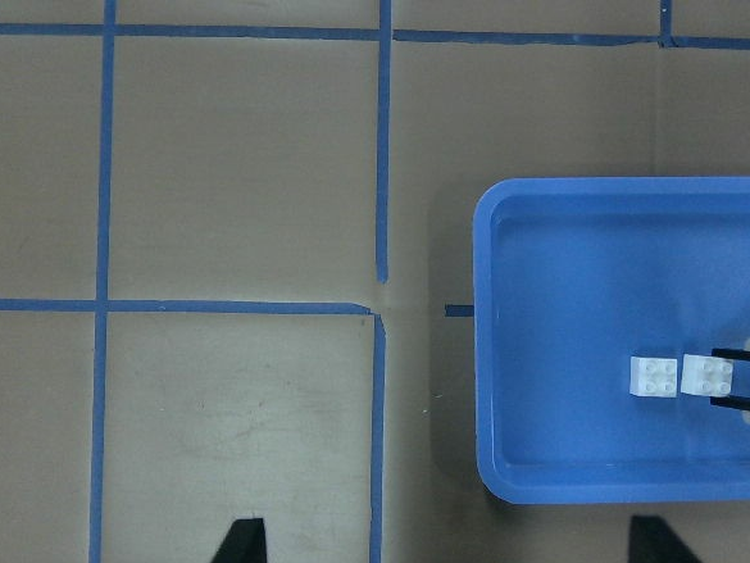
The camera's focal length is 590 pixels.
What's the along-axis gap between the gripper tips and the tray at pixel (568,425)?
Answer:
0.347 metres along the approach axis.
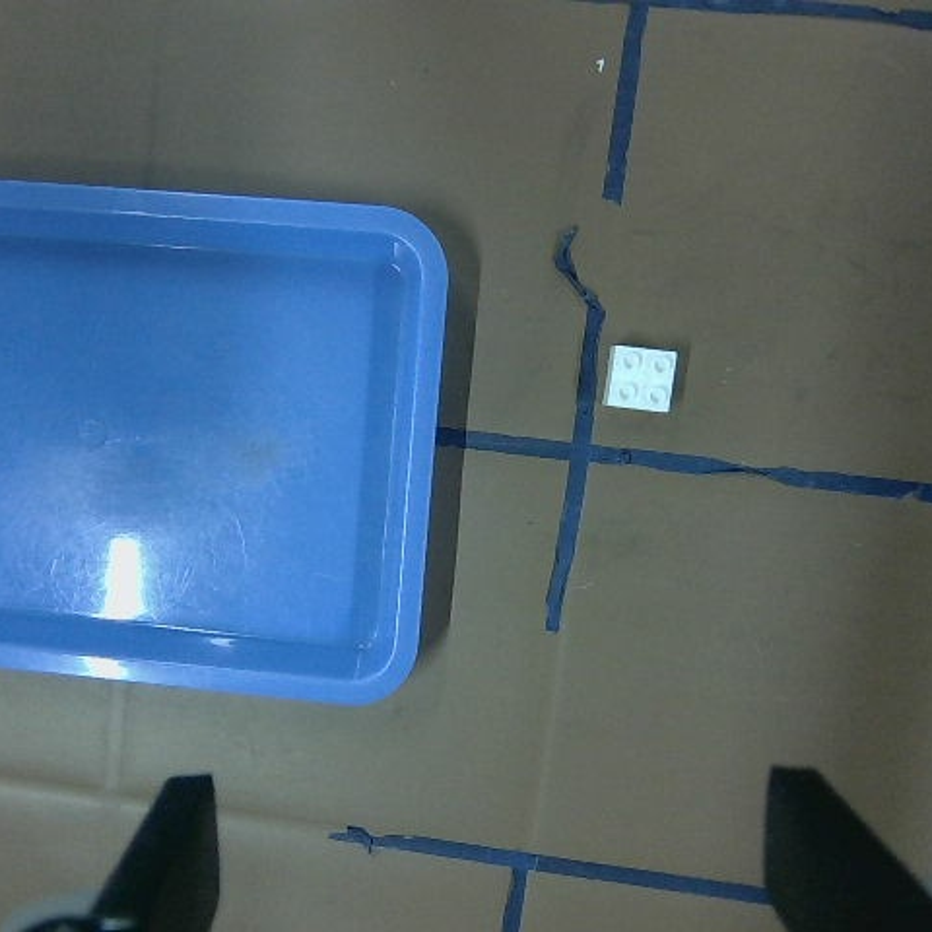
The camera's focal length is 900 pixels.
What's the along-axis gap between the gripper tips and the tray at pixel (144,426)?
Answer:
0.358 metres along the approach axis.
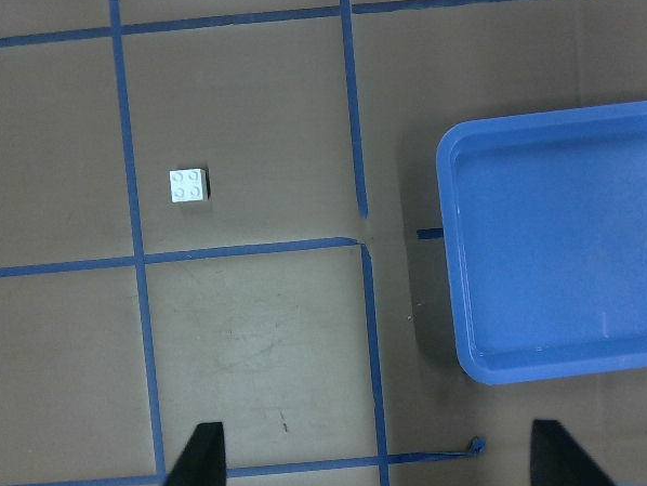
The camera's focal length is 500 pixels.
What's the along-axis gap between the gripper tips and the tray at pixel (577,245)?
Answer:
0.372 metres along the approach axis.
